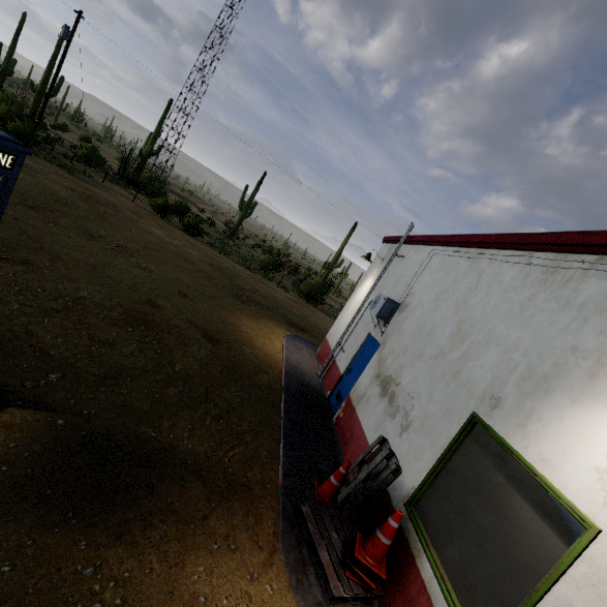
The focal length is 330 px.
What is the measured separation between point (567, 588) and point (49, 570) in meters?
4.04

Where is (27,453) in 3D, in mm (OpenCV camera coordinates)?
(-2844, 1548, 3336)

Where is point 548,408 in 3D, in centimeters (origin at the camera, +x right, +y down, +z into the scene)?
(247, 107, 335)

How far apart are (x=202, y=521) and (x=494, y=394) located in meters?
3.73

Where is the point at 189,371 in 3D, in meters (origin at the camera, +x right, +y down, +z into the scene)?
(-2.26, 1.36, 6.49)

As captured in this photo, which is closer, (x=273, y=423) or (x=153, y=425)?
(x=153, y=425)

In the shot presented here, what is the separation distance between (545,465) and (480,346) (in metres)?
1.86

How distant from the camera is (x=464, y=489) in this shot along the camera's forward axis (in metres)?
3.79

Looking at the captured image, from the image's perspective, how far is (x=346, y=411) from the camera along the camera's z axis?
757 cm

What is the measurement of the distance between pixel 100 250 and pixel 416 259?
930 cm

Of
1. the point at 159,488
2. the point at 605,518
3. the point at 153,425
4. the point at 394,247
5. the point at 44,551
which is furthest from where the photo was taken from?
the point at 394,247

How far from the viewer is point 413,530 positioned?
407cm

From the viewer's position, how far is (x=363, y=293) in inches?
438

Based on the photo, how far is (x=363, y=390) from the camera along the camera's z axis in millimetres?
7345

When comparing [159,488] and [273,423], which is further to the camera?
[273,423]

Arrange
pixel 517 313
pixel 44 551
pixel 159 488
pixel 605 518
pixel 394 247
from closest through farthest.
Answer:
pixel 605 518, pixel 44 551, pixel 159 488, pixel 517 313, pixel 394 247

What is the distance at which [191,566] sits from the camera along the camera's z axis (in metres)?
3.16

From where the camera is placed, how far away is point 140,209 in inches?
920

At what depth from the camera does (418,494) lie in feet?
14.1

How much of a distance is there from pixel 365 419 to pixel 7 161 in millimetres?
6415

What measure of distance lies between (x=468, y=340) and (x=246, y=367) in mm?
5207

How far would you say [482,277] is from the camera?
5.52 m
